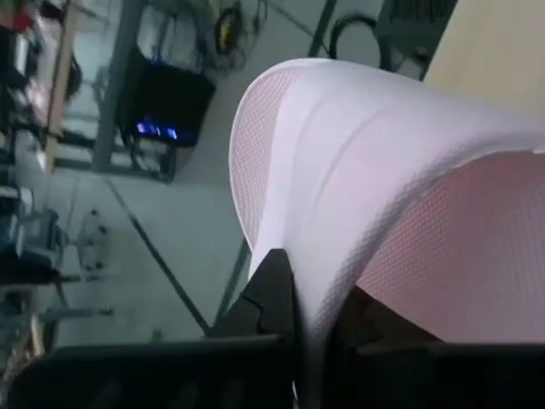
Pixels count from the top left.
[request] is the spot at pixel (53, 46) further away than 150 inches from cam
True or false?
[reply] false
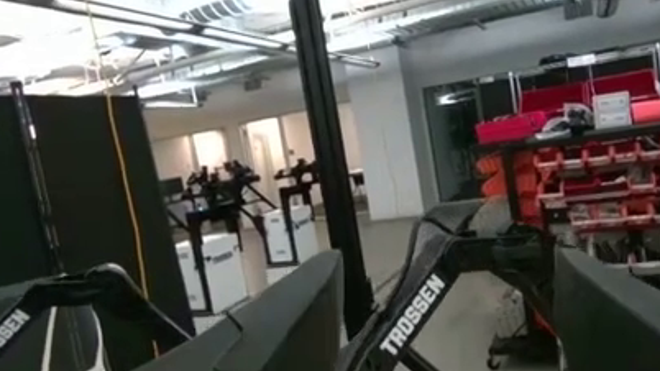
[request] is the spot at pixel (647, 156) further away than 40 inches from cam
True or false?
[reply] true
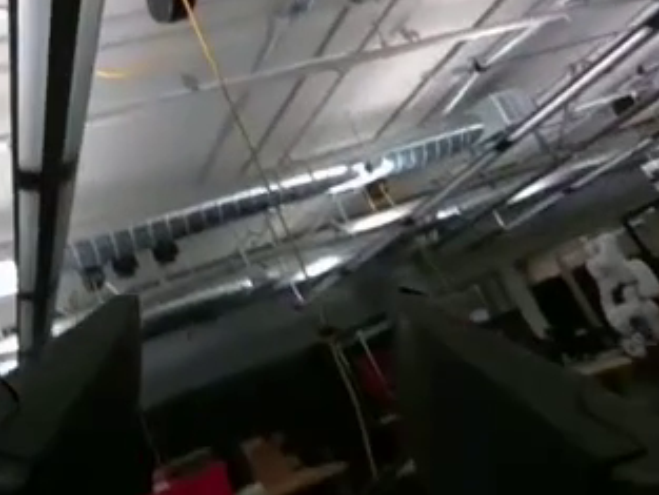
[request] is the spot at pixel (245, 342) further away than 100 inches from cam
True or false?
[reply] true
